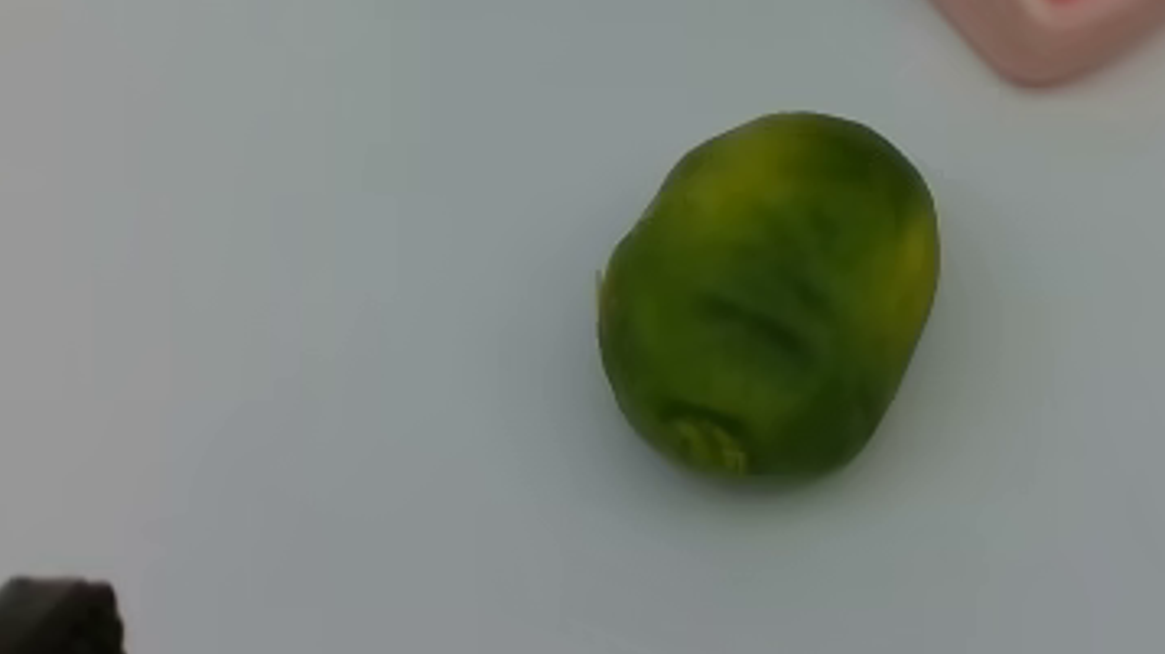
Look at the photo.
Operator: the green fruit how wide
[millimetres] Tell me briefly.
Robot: About 59 mm across.
